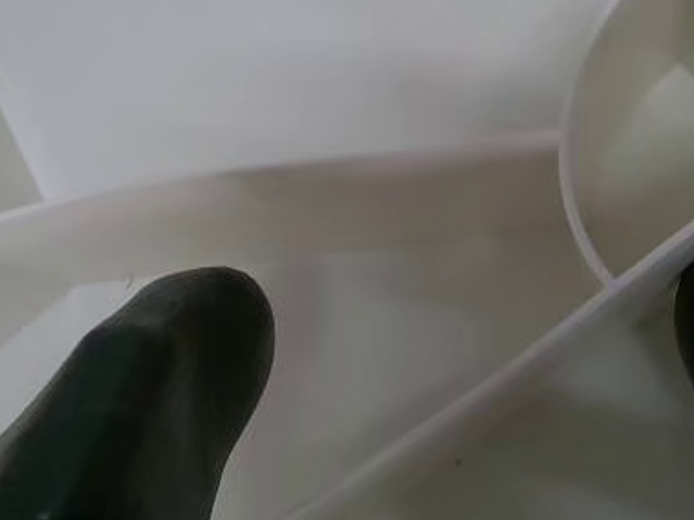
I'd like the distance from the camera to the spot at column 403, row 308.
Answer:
Estimated at 0.117 m.
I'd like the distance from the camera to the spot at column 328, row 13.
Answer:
Estimated at 0.148 m.
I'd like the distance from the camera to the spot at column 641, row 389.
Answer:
Estimated at 0.097 m.
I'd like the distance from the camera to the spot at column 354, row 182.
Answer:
Estimated at 0.115 m.
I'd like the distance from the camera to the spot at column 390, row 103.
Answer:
Estimated at 0.134 m.
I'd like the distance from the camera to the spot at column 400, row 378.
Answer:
Estimated at 0.109 m.
